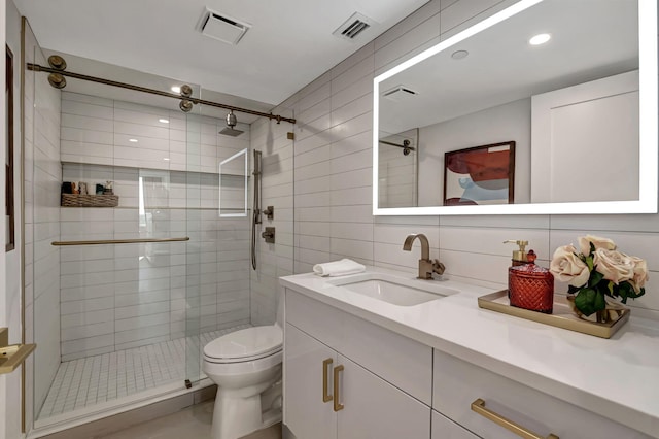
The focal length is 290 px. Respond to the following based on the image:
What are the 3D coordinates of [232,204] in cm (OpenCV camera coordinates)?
(-81, -12, 243)

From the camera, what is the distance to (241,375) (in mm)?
1594

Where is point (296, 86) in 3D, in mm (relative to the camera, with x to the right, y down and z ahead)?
(-268, -1070, 2357)

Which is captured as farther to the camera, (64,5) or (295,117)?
(295,117)

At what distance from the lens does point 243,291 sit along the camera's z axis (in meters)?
2.53

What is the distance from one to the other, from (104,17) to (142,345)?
235 cm

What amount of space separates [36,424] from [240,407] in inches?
43.8

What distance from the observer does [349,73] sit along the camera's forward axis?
6.24ft

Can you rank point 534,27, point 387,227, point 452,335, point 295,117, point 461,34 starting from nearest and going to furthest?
point 452,335 → point 534,27 → point 461,34 → point 387,227 → point 295,117

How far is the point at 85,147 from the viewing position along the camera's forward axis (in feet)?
6.73

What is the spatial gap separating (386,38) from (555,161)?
1124 mm

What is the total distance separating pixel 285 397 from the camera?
145 centimetres

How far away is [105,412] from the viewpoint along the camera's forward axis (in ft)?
5.73

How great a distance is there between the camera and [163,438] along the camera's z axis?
5.47ft

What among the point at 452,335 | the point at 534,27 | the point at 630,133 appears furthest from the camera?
the point at 534,27

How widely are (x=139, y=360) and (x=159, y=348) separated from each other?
0.50ft

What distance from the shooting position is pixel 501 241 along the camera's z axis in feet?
3.80

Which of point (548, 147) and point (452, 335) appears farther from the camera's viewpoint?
point (548, 147)

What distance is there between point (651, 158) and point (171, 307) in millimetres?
2885

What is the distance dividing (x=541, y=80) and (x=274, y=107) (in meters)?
2.19

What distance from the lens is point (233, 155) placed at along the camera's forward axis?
96.4 inches

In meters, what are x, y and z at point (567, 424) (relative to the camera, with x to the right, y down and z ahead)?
(0.43, 0.37, 0.54)

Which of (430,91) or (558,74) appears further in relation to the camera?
(430,91)
